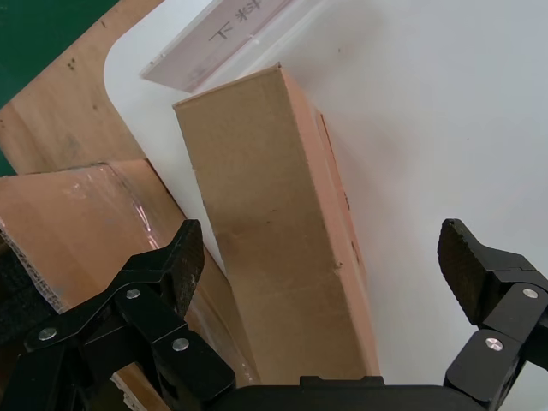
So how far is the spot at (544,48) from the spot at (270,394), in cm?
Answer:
~38.8cm
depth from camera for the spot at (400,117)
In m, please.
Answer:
~0.348m
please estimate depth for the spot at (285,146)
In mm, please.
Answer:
~147mm
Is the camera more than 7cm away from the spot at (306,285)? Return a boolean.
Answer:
True
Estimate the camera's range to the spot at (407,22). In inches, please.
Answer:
~13.0in
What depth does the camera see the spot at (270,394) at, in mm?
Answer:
~72mm
